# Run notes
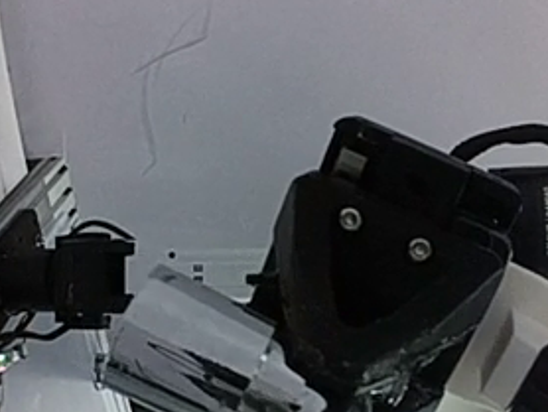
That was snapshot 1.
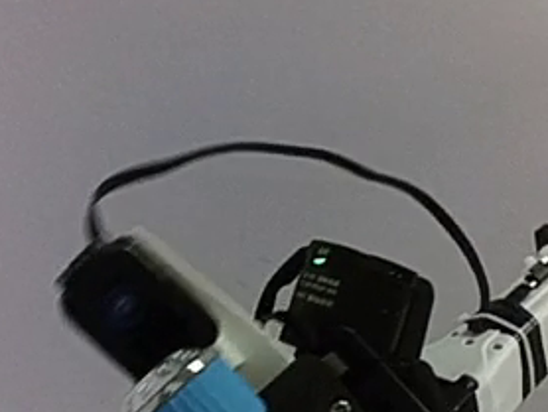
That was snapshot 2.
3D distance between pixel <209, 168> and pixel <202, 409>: 60.0 cm
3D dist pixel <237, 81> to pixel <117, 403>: 42.4 cm
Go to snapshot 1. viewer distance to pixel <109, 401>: 93.5 cm
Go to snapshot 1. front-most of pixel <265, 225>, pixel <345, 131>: Pixel <345, 131>
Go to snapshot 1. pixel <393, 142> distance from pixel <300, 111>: 53.8 cm
